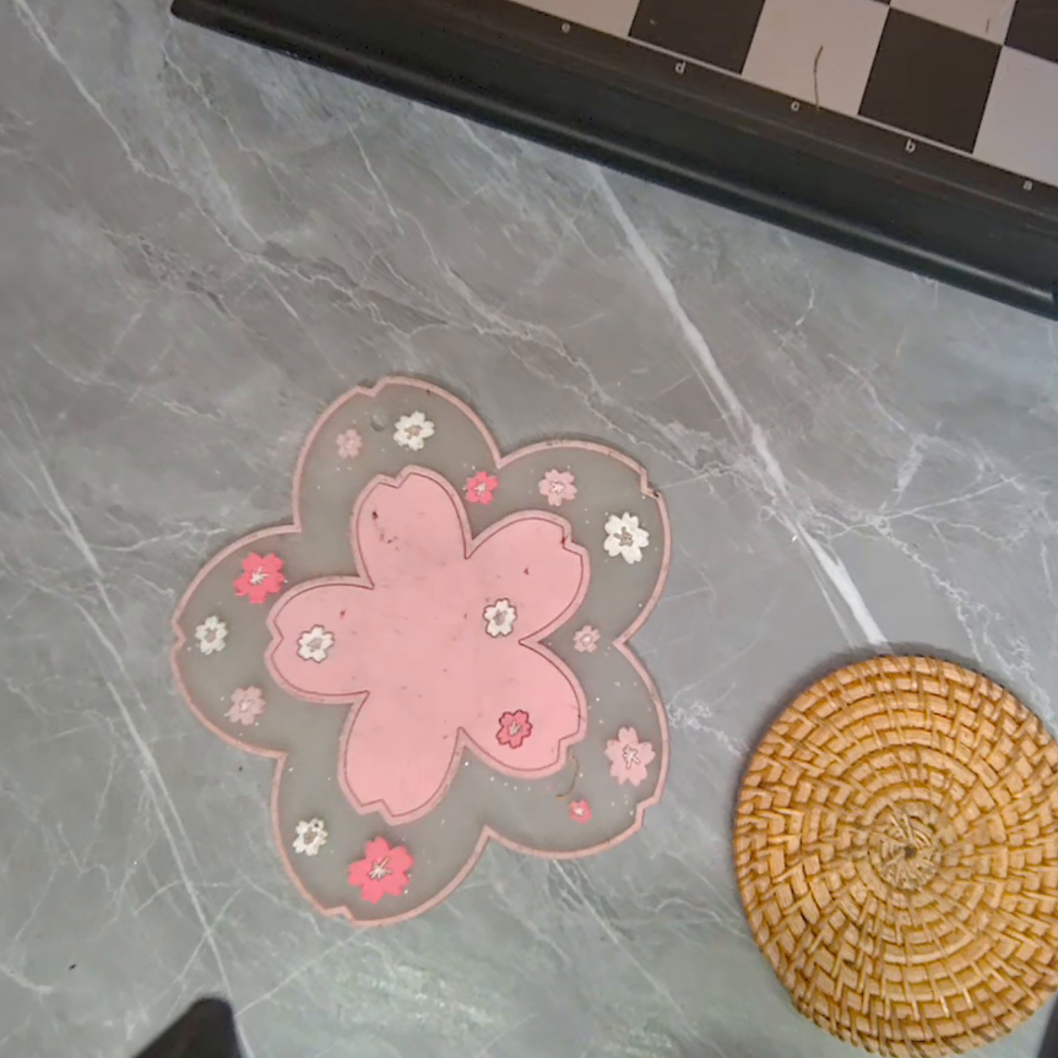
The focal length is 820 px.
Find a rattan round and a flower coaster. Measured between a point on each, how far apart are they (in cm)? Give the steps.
Rattan round: pixel (911, 817), depth ≈ 24.8 cm
Flower coaster: pixel (405, 638), depth ≈ 25.4 cm
Difference in the image plane ≈ 16.2 cm
Depth difference = 25.4 - 24.8 = 0.6 cm
Distance = sqrt(difference in the image plane^2 + depth difference^2) = sqrt(16.2^2 + 0.6^2) = 16.2 cm
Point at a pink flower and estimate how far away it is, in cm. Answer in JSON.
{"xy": [380, 873], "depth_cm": 24.3}
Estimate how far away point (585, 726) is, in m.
0.25
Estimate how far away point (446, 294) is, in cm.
27.1
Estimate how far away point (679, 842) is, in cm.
25.0
